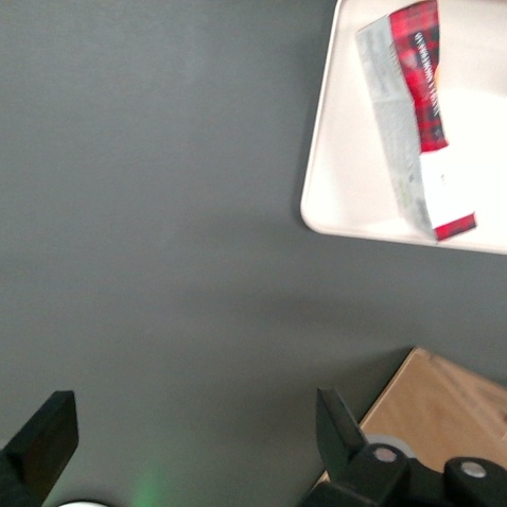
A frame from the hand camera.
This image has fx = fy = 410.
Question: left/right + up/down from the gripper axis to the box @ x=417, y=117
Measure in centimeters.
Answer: The alignment correction needed for the box @ x=417, y=117 in gripper coordinates is 18.3cm to the right and 14.3cm up.

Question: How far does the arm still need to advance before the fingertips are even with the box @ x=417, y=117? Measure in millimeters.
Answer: 220mm ahead.

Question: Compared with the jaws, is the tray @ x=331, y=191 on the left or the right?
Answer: Right.

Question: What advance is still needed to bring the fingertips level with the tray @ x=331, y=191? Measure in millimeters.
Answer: 334mm ahead.

